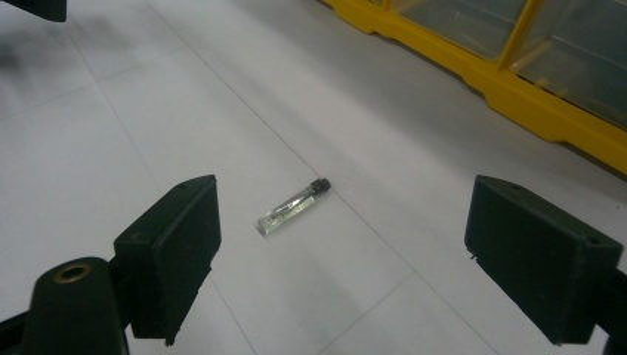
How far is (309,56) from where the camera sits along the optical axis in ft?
1.01

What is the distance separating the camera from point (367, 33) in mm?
324

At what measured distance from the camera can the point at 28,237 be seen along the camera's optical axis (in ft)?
0.66

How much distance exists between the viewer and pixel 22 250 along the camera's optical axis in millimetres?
197

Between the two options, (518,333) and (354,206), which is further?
(354,206)

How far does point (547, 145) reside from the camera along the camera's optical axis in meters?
0.23

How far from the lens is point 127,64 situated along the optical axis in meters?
0.31

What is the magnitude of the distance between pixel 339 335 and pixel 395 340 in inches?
1.10

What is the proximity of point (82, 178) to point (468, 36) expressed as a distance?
1.020ft

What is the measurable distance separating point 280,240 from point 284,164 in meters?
0.06

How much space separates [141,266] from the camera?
0.06 m

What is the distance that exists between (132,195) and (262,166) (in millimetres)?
91

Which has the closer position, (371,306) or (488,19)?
(371,306)

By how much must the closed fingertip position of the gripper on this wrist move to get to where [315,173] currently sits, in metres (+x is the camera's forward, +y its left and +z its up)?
(0.112, 0.007, 0.009)

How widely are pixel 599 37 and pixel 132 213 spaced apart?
0.31 meters

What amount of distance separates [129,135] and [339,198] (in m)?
0.17

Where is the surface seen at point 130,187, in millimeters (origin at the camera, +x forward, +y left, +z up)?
(224, 127, -7)

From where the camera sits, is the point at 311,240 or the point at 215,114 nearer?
the point at 311,240

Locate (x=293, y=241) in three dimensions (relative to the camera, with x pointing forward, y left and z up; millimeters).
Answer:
(194, 12, -39)

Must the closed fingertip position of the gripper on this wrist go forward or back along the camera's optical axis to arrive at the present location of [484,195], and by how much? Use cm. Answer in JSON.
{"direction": "back", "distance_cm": 2.2}

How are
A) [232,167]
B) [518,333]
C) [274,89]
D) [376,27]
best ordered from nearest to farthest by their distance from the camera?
[518,333] → [232,167] → [274,89] → [376,27]

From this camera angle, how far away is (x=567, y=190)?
20.7 cm

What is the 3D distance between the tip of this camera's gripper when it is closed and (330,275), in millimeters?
84

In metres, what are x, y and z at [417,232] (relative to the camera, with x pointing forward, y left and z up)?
(0.195, -0.063, -0.034)

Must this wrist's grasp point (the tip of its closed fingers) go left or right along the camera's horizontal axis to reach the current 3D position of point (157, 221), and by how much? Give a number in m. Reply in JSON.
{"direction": "left", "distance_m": 0.043}

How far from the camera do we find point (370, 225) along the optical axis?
0.20 metres

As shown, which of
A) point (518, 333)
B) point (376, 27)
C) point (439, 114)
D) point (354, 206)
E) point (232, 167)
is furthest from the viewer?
point (376, 27)
